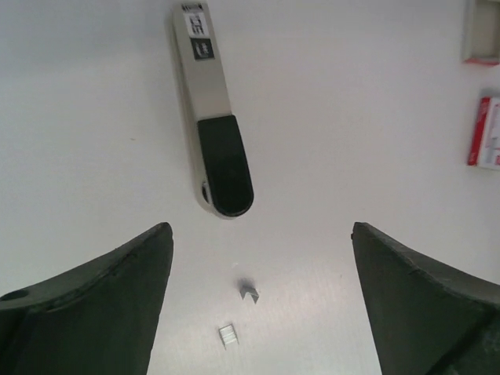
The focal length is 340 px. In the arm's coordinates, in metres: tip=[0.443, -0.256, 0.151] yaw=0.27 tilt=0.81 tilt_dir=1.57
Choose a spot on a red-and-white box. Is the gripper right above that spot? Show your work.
Red-and-white box: pixel (496, 113)
Where the gripper would land: (233, 207)
Error right in the image: about 0.271 m
Error up in the image: about 0.073 m
Image right, in the arm's axes = (cos(yaw), sin(yaw)) = (cos(0.27), sin(0.27)) = (0.964, 0.267)
Image up, in the arm's axes = (-sin(yaw), cos(yaw)) = (-0.267, 0.964)
Move = error right * image right + error up * image up = 0.271 * (0.964, 0.267) + 0.073 * (-0.267, 0.964) = (0.242, 0.143) m
Target = tip + move = (0.443, -0.256) + (0.242, 0.143) = (0.685, -0.113) m
Distance to move = sqrt(0.242^2 + 0.143^2) = 0.281 m
Lined up (within 0.02 m)? 0.281 >= 0.02, so no
